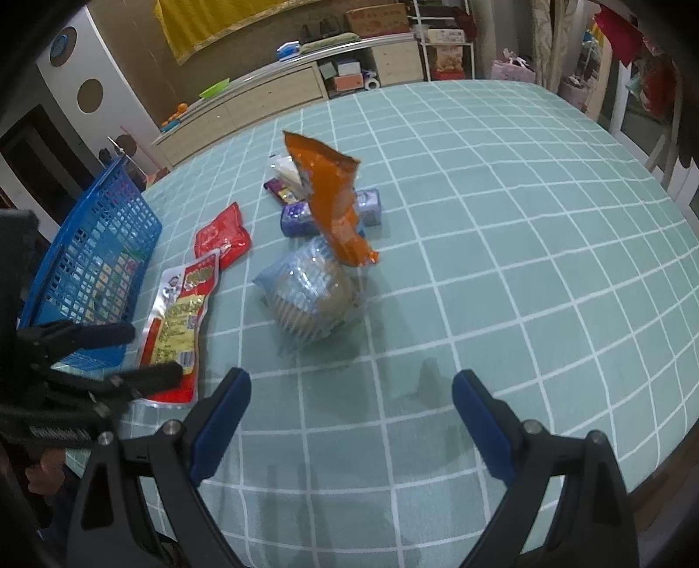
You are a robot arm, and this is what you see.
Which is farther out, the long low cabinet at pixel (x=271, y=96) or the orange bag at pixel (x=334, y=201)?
The long low cabinet.
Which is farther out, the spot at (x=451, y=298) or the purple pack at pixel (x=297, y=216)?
The purple pack at pixel (x=297, y=216).
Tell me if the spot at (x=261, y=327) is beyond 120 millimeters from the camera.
Yes.
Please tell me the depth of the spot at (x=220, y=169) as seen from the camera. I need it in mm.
316 millimeters.
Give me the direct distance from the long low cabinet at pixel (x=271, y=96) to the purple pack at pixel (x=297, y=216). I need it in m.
1.397 meters.
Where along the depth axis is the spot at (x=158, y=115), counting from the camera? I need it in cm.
115.7 centimeters.
